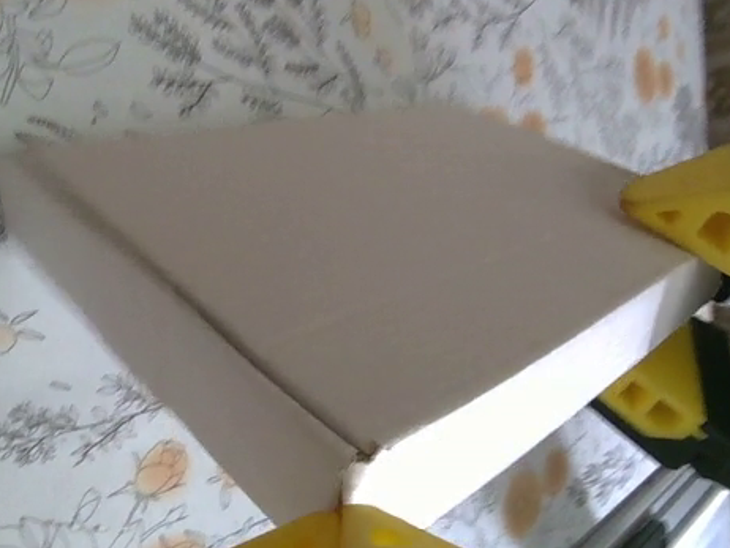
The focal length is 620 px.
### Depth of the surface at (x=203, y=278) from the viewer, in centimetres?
It's about 11.6 cm away.

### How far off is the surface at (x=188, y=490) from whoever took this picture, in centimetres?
Roughly 20.1 cm from the viewpoint.

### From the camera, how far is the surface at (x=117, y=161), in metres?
About 0.155 m.

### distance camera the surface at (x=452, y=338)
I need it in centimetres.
The surface at (x=452, y=338) sits about 11.6 cm away.

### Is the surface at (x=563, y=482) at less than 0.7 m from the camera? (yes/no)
yes

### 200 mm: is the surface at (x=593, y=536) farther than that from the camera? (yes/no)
yes

